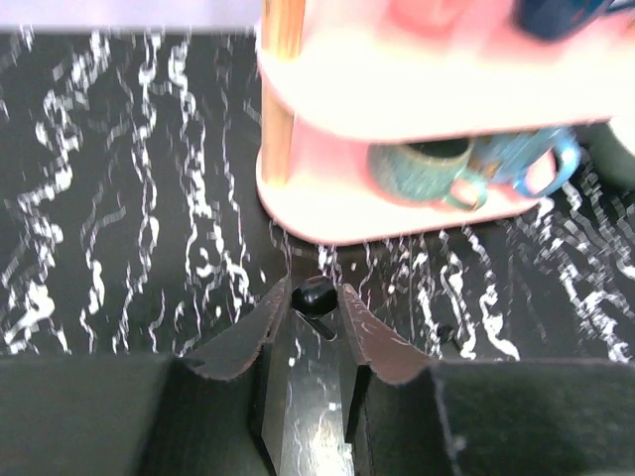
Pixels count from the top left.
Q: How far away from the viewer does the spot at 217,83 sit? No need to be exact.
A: Approximately 21 inches.
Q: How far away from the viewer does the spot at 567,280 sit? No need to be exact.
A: Approximately 19 inches.
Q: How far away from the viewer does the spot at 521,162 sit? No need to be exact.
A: Approximately 17 inches.
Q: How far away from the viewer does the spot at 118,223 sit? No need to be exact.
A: Approximately 17 inches.
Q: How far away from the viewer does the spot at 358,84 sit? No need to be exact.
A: Approximately 12 inches.
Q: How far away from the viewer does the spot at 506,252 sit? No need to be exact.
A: Approximately 19 inches.
